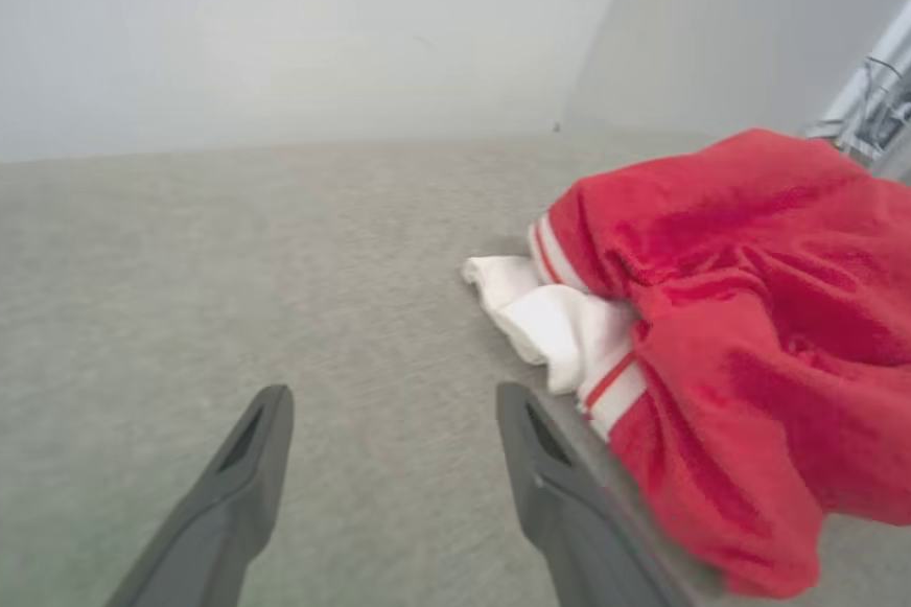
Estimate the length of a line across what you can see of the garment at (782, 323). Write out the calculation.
Real size ~ 14.5 cm
Edges: (710, 146), (862, 516)
Apparent size = sqrt((862 - 710)**2 + (516 - 146)**2) = 400 px
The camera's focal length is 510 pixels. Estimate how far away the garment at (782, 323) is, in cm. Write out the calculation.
Distance = focal length * real size / apparent size = 510 * 14.5 / 400 = 18.5 cm
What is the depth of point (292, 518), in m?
0.152
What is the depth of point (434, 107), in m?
0.538
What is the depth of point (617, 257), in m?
0.210
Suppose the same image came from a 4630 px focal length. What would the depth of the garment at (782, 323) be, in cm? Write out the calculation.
Distance = focal length * real size / apparent size = 4630 * 14.5 / 400 = 167.8 cm
